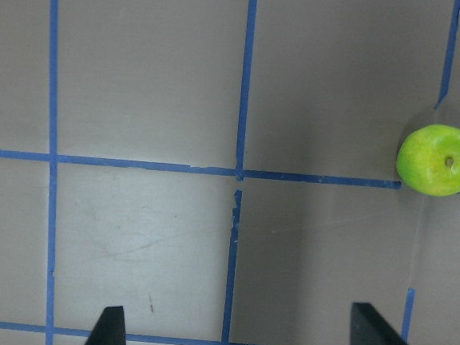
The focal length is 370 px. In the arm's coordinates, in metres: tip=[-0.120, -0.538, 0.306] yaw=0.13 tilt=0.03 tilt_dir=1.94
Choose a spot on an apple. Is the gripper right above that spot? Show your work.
Apple: at (429, 154)
Where the gripper would land: (220, 204)
Error right in the picture ≈ 0.232 m
Error up in the picture ≈ 0.059 m
Picture right, in the arm's axes = (cos(yaw), sin(yaw)) = (cos(0.13), sin(0.13)) = (0.992, 0.130)
Picture up, in the arm's axes = (-sin(yaw), cos(yaw)) = (-0.130, 0.992)
Move = error right · picture right + error up · picture up = 0.232 · (0.992, 0.130) + 0.059 · (-0.130, 0.992) = (0.222, 0.089) m
Target = tip + move = (-0.120, -0.538) + (0.222, 0.089) = (0.102, -0.449) m
Distance to move = √(0.222² + 0.089²) = 0.239 m
Lined up (within 0.02 m)? 0.239 ≥ 0.02, so no
